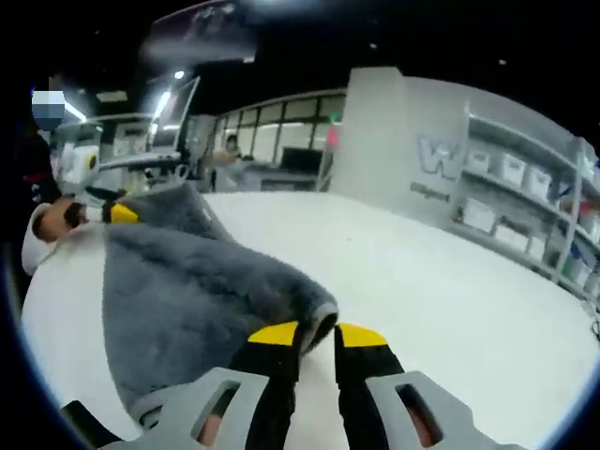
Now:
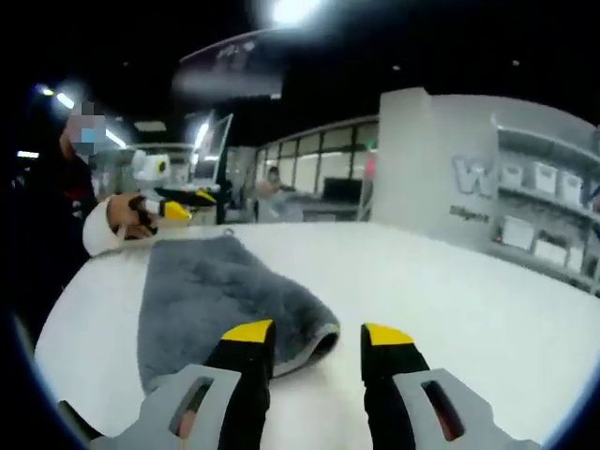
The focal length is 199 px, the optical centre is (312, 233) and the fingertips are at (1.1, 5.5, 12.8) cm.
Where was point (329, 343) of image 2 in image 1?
[328, 325]
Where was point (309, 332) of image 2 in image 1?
[307, 313]
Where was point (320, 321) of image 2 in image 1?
[316, 300]
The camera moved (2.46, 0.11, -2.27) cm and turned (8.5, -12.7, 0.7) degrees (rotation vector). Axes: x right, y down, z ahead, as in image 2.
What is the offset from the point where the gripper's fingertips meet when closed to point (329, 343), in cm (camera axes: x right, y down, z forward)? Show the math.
Match in image 1: (328, 325)
Lens distortion: noticeable, but triangulation still works here
With the camera's turn undone = (328, 325) rotated by (-8.5, 12.7, -0.7) degrees = (379, 369)
Shift in x = 379 - 329 = 50 px
Pixels from centre = 379 - 312 = 67 px
Depth = (focal length × move right - pixels from centre × move ahead) / shift = (199 × 2.46 - 67 × (-2.27)) / 50 = (489.54 - (-152.09)) / 50 = 641.63 / 50 = 12.8 cm
Right of the camera ≈ 1.2 cm
Down from the camera ≈ 8.0 cm
From the fingertips = (right, down, depth) - fingertips = (1.2, 8.0, 12.8) - (1.1, 5.5, 12.8) = (0.1, 2.5, 0.0) cm
Between the fingers? no
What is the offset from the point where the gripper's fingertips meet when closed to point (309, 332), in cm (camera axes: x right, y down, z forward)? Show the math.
Match in image 1: (307, 313)
Lens distortion: small
With the camera's turn undone = (307, 313) rotated by (-8.5, 12.7, -0.7) degrees = (354, 352)
Shift in x = 354 - 309 = 45 px
Pixels from centre = 354 - 312 = 42 px
Depth = (focal length × move right - pixels from centre × move ahead) / shift = (199 × 2.46 - 42 × (-2.27)) / 45 = (489.54 - (-95.34)) / 45 = 584.88 / 45 = 13.0 cm
Right of the camera ≈ -0.2 cm
Down from the camera ≈ 7.1 cm
From the fingertips = (right, down, depth) - fingertips = (-0.2, 7.1, 13.0) - (1.1, 5.5, 12.8) = (-1.3, 1.6, 0.2) cm
Between the fingers? maybe
